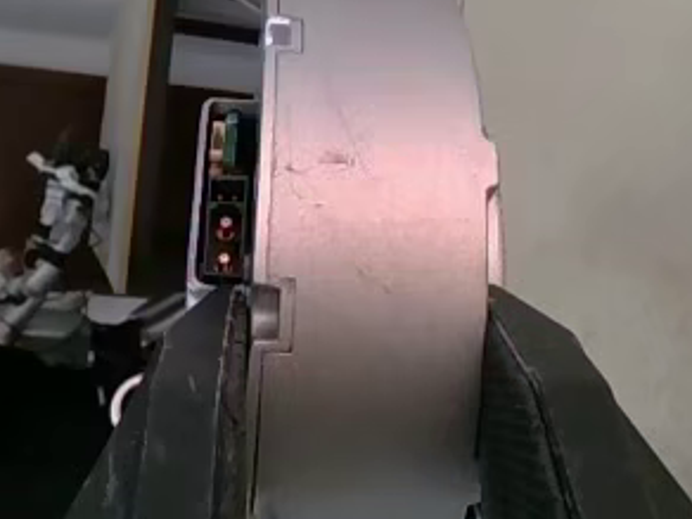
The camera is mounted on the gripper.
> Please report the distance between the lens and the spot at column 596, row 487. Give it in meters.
Depth: 0.073 meters.
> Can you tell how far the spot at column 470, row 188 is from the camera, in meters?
Around 0.095 meters.
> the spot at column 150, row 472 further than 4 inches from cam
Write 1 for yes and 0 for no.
0
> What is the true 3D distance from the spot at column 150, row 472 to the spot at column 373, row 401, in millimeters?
approx 27 millimeters
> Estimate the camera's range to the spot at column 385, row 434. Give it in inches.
I'd say 3.6 inches.
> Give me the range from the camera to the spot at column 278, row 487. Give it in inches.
It's about 3.7 inches away.
